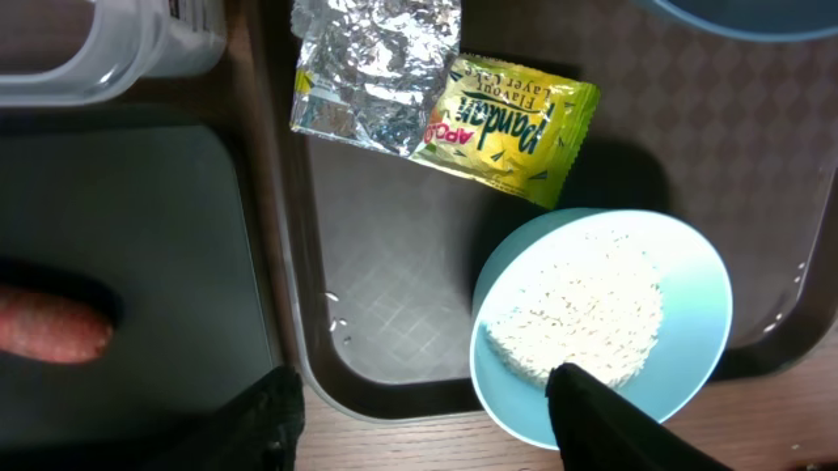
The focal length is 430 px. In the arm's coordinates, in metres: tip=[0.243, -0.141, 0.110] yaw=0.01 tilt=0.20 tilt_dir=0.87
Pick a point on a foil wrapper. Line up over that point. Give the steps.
Foil wrapper: pixel (432, 97)
Spot straight below the gripper: (388, 234)
Error right in the picture ≈ 0.019 m
Error up in the picture ≈ 0.063 m
Picture right, in the arm's axes = (cos(yaw), sin(yaw)) = (cos(0.01), sin(0.01)) = (1.000, 0.010)
Picture up, in the arm's axes = (-sin(yaw), cos(yaw)) = (-0.010, 1.000)
Move = error right * picture right + error up * picture up = 0.019 * (1.000, 0.010) + 0.063 * (-0.010, 1.000) = (0.018, 0.063) m
Target = tip + move = (0.243, -0.141) + (0.018, 0.063) = (0.261, -0.078) m
Length of the move = sqrt(0.018^2 + 0.063^2) = 0.066 m
Already lined up (within 0.02 m)? 0.066 >= 0.02, so no
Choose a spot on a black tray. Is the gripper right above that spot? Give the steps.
Black tray: pixel (144, 262)
Spot straight below the gripper: (388, 234)
Error right in the picture ≈ -0.114 m
Error up in the picture ≈ -0.011 m
Picture right, in the arm's axes = (cos(yaw), sin(yaw)) = (cos(0.01), sin(0.01)) = (1.000, 0.010)
Picture up, in the arm's axes = (-sin(yaw), cos(yaw)) = (-0.010, 1.000)
Move = error right * picture right + error up * picture up = -0.114 * (1.000, 0.010) + (-0.011) * (-0.010, 1.000) = (-0.114, -0.012) m
Target = tip + move = (0.243, -0.141) + (-0.114, -0.012) = (0.129, -0.153) m
Length of the move = sqrt((-0.114)^2 + (-0.012)^2) = 0.115 m
Lined up (within 0.02 m)? 0.115 >= 0.02, so no
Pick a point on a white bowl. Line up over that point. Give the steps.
White bowl: pixel (693, 326)
Spot straight below the gripper: (388, 234)
Error right in the picture ≈ 0.143 m
Error up in the picture ≈ -0.039 m
Picture right, in the arm's axes = (cos(yaw), sin(yaw)) = (cos(0.01), sin(0.01)) = (1.000, 0.010)
Picture up, in the arm's axes = (-sin(yaw), cos(yaw)) = (-0.010, 1.000)
Move = error right * picture right + error up * picture up = 0.143 * (1.000, 0.010) + (-0.039) * (-0.010, 1.000) = (0.143, -0.038) m
Target = tip + move = (0.243, -0.141) + (0.143, -0.038) = (0.386, -0.179) m
Length of the move = sqrt(0.143^2 + (-0.038)^2) = 0.148 m
Already lined up (within 0.02 m)? 0.148 >= 0.02, so no
